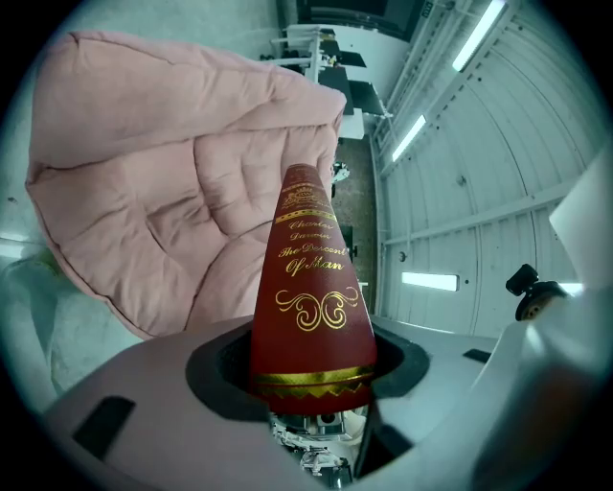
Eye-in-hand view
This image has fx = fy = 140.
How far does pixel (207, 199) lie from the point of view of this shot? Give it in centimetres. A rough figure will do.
39
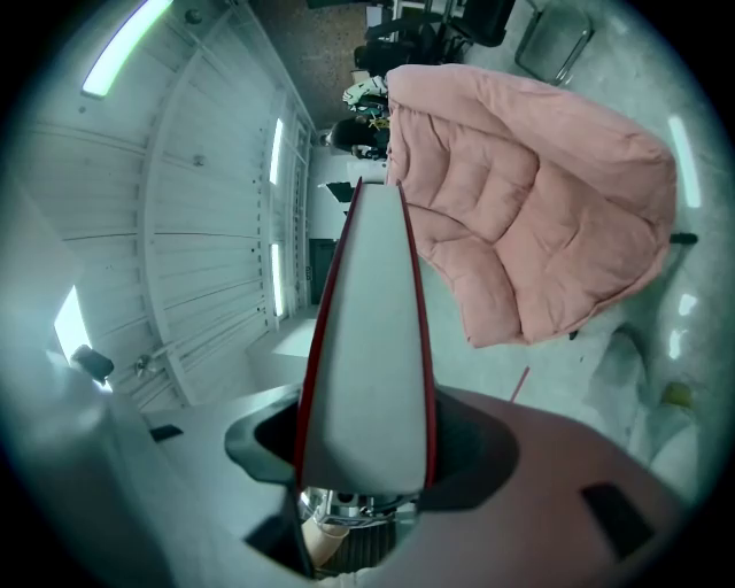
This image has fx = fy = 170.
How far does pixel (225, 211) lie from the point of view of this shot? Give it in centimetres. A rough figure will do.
175
